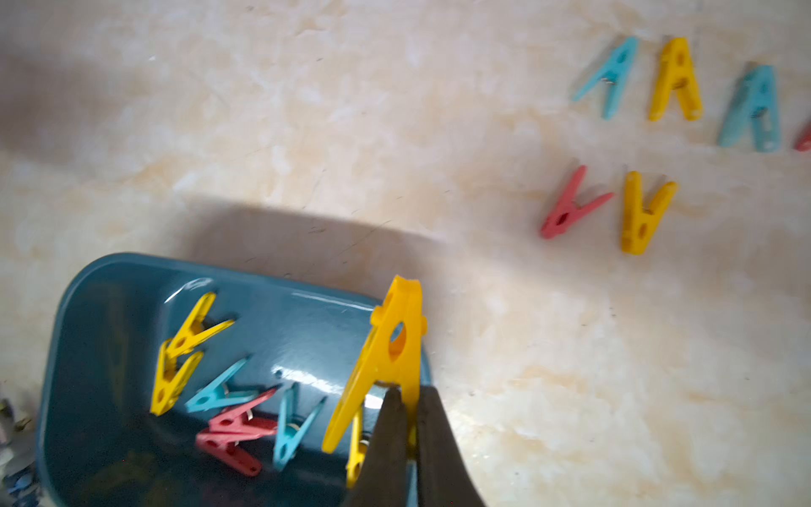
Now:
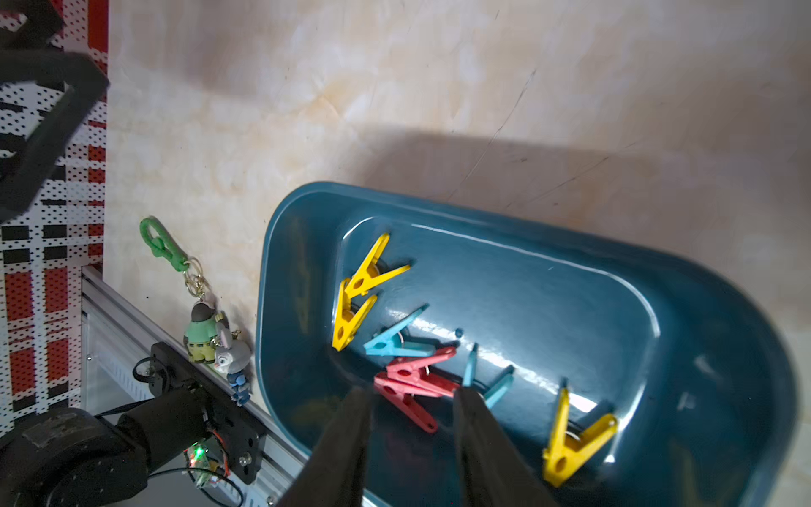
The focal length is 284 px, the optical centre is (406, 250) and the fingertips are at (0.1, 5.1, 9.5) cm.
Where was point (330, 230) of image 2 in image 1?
[153, 292]
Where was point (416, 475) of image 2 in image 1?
out of view
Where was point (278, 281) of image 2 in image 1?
[80, 352]
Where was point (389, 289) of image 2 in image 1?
[214, 343]
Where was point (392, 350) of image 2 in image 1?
[215, 402]
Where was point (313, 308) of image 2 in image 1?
[130, 375]
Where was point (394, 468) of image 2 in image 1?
out of view
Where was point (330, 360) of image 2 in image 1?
[149, 427]
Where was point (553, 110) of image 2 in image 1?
[339, 196]
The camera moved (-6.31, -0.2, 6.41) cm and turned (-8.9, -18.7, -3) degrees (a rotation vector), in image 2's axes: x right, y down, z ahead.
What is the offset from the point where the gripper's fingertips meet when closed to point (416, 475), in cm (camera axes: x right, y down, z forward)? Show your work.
Match in image 1: out of view, so can't triangulate
Depth by eye ≈ 18.2 cm
Right of the camera ≈ 0.7 cm
Down from the camera ≈ 13.5 cm
Offset = (right, down, depth) - fingertips = (0.7, 13.5, 18.2) - (0.1, 5.1, 9.5) = (0.6, 8.4, 8.7) cm
If I closed now, would that point be between the fingertips? no
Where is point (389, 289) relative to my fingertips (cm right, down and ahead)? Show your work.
Match in image 1: (214, 343)
Lens distortion: small
With the camera's turn undone = (214, 343) rotated by (8.9, 18.7, 3) degrees = (329, 280)
Parallax in x = 329 - 389 = -60 px
Pixels from centre = 329 - 406 = -77 px
Depth = (focal length · move right - pixels from centre · move ahead) / parallax = (284 · (-6.31) - (-77) · 6.41) / (-60) = (-1792.04 - (-493.57)) / (-60) = -1298.47 / (-60) = 21.6 cm
Right of the camera ≈ -1.3 cm
Down from the camera ≈ 2.8 cm
Offset = (right, down, depth) - fingertips = (-1.3, 2.8, 21.6) - (0.1, 5.1, 9.5) = (-1.4, -2.3, 12.1) cm
If I closed now, would that point be between the fingertips? no
